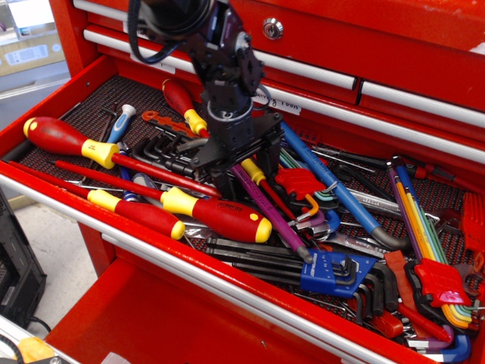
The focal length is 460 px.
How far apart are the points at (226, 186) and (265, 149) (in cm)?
5.3
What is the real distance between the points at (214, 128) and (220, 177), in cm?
4.6
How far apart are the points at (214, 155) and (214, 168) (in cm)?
1.5
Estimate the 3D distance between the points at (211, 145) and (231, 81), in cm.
8.4
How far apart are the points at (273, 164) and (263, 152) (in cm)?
1.7
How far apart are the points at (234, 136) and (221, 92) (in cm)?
4.9
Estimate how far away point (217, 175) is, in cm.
43.3
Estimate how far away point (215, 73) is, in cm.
37.7
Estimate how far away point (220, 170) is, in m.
0.44
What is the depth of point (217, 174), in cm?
43.3
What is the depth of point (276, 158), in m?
0.47
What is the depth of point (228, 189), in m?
0.46
